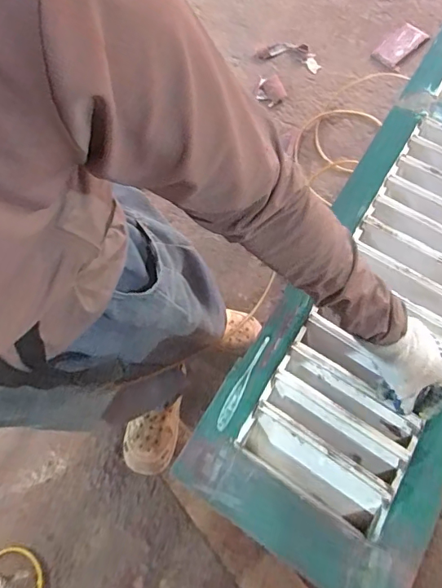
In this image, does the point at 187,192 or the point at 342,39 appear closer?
the point at 187,192

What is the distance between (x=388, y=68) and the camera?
1.47 m

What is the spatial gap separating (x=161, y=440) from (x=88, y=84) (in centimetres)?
108.2

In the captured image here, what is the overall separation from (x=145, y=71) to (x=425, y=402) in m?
0.50

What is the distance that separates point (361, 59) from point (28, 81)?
1613 millimetres

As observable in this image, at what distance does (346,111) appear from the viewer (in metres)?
1.44

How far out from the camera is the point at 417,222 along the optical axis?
2.021 feet

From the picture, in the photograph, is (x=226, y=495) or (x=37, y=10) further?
(x=226, y=495)

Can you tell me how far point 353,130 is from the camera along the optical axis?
55.83 inches

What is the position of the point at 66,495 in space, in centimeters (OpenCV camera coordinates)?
(-34.5, 44.1, 131.2)

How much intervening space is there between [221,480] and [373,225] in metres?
0.36

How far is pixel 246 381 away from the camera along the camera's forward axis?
618mm

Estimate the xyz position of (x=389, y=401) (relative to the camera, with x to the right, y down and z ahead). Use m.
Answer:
(0.203, 0.119, 0.572)

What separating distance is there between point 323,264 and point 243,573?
98.2 centimetres

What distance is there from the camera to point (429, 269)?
23.66 inches

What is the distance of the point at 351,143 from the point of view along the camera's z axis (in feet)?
4.62

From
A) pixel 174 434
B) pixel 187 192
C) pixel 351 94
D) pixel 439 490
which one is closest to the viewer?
pixel 187 192

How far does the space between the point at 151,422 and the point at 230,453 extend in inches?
24.80

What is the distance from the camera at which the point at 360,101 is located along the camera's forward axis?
1437 mm

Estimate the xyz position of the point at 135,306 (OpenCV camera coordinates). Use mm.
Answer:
(-92, 5, 572)

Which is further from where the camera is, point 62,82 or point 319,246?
point 319,246

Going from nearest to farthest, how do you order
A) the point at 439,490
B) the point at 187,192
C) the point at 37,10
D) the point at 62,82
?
the point at 37,10, the point at 62,82, the point at 187,192, the point at 439,490

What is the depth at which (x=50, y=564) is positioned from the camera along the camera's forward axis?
1.28 metres
